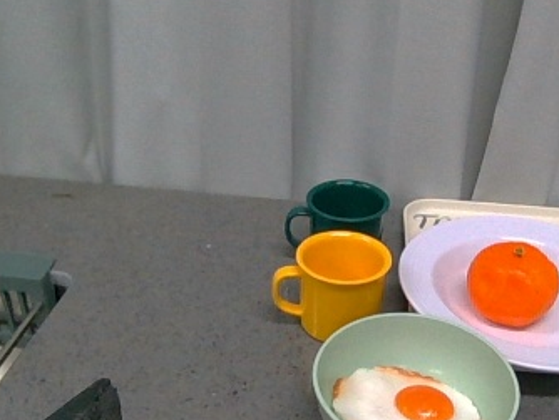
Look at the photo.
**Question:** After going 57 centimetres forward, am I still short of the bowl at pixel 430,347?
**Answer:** No

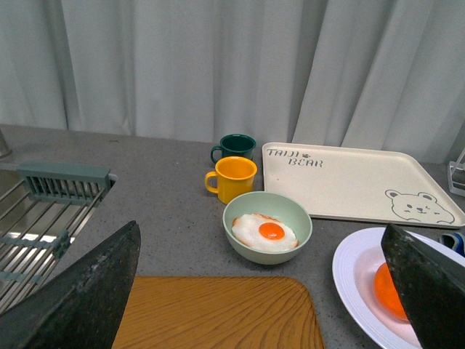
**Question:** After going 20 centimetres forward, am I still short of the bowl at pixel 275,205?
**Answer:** Yes

